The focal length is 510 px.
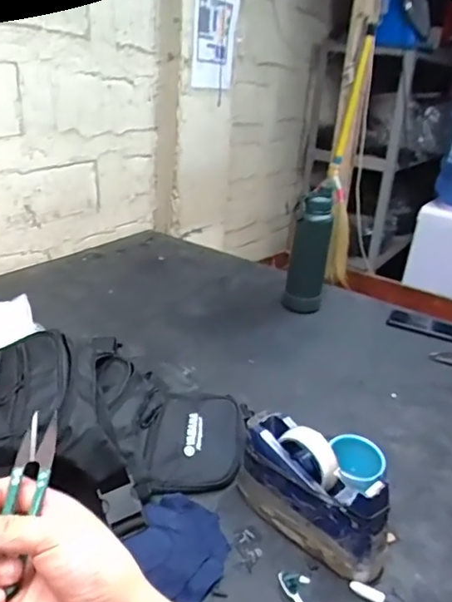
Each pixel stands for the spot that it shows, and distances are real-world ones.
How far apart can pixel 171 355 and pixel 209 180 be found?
3.058 ft

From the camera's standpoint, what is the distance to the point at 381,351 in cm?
109.7

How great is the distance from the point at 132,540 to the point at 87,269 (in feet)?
2.930

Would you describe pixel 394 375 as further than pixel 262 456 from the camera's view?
Yes

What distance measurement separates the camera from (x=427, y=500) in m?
0.727

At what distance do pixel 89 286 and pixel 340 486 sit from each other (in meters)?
0.843

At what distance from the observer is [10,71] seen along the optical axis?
1.198 metres

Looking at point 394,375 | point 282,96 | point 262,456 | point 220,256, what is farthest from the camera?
point 282,96

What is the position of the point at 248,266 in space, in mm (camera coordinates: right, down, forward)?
(63, -98, 1472)

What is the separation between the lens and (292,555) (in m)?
0.621

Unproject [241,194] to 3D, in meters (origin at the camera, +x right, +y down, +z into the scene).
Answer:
(0.062, -0.424, 2.063)

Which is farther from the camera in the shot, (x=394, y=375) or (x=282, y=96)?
(x=282, y=96)

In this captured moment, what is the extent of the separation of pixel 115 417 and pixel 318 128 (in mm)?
1945

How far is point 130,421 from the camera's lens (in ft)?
2.265

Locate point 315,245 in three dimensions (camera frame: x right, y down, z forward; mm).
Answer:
(204, -126, 1175)

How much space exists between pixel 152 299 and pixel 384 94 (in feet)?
5.210

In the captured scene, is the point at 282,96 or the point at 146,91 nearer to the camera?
the point at 146,91

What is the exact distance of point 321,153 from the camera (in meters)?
2.296

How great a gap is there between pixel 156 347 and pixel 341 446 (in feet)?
1.495

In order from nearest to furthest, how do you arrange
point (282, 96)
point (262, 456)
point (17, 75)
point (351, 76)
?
point (262, 456) < point (17, 75) < point (351, 76) < point (282, 96)

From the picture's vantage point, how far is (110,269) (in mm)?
1380

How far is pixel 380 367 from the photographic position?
1.055 m

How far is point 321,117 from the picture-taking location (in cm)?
227.0
